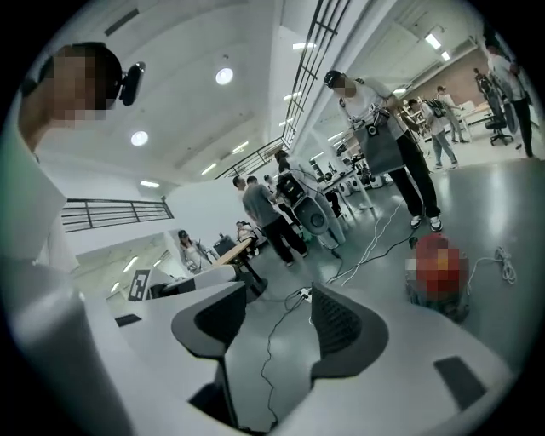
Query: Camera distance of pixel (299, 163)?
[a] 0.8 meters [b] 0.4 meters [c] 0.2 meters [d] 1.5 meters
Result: d
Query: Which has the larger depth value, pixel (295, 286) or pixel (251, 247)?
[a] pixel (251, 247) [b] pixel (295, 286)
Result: a
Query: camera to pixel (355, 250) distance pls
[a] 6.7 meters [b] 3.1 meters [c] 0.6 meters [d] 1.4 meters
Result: d
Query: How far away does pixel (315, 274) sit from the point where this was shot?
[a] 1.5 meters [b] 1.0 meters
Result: a
